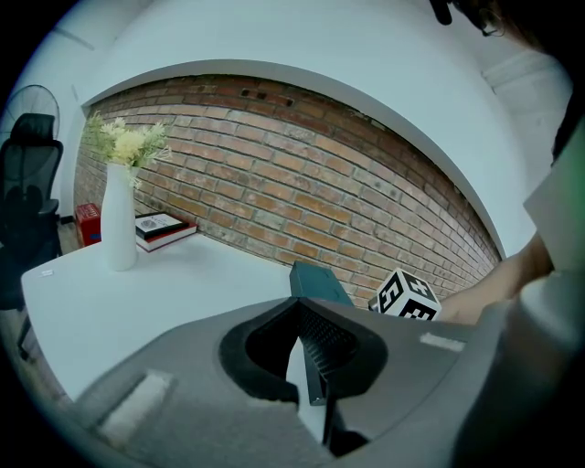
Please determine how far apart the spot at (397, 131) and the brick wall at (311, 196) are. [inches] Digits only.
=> 17.5
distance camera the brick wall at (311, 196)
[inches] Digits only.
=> 20.1
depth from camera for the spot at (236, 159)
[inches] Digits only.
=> 18.7
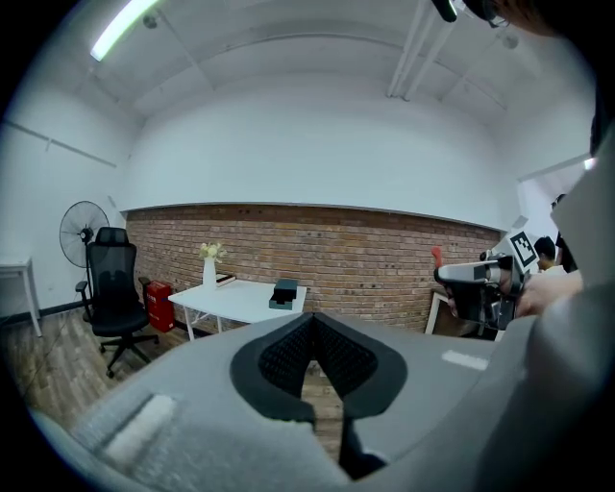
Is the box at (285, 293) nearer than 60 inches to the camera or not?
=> yes
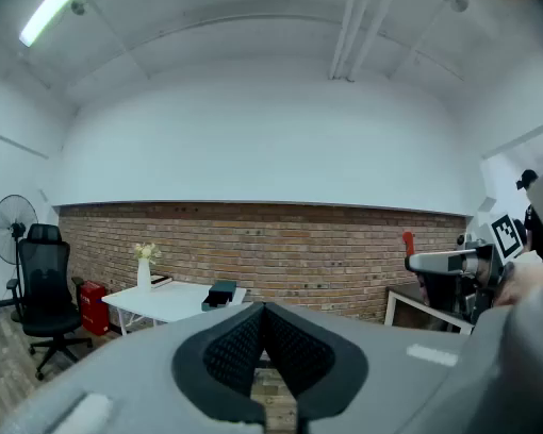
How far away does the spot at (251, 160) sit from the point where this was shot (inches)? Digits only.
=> 47.1
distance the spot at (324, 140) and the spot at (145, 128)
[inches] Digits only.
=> 67.1
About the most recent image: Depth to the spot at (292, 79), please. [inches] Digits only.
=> 51.8
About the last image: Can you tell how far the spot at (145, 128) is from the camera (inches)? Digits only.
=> 48.8
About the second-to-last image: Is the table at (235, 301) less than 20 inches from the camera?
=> no
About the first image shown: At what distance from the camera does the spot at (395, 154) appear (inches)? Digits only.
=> 18.4
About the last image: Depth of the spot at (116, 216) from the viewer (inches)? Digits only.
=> 49.4
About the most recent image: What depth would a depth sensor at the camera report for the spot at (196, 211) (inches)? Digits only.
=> 50.3
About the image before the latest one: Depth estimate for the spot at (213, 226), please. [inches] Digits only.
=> 49.6
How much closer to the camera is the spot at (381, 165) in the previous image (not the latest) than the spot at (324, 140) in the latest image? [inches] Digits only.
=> 7.1
